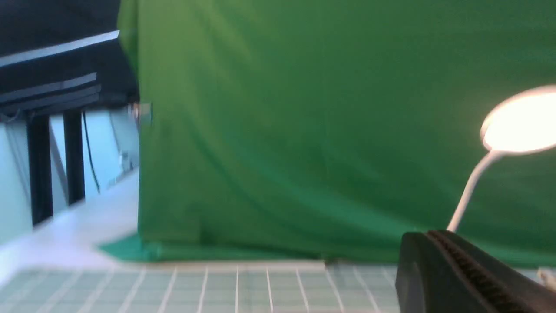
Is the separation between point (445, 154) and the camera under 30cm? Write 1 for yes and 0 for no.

0

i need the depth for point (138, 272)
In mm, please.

The distance between the lens and point (138, 272) is 593mm.

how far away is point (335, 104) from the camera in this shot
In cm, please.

Point (335, 104) appears at a camera distance of 60.1cm.

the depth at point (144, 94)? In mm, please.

Point (144, 94) sits 638mm from the camera.

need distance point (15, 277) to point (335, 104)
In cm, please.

Point (335, 104) lies at a distance from point (15, 277) of about 52.8cm.

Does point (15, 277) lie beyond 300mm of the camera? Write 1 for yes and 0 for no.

1

